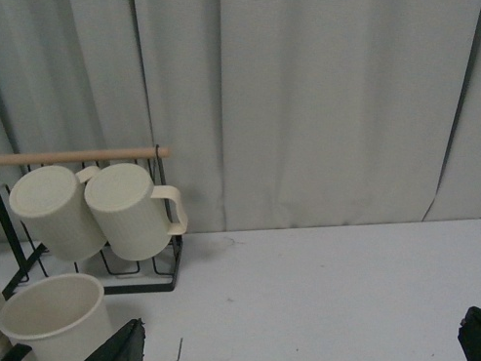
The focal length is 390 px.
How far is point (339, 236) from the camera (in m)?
0.637
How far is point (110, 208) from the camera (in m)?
0.418
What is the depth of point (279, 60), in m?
0.485
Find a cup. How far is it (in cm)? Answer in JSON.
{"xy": [123, 199], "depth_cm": 42.4}
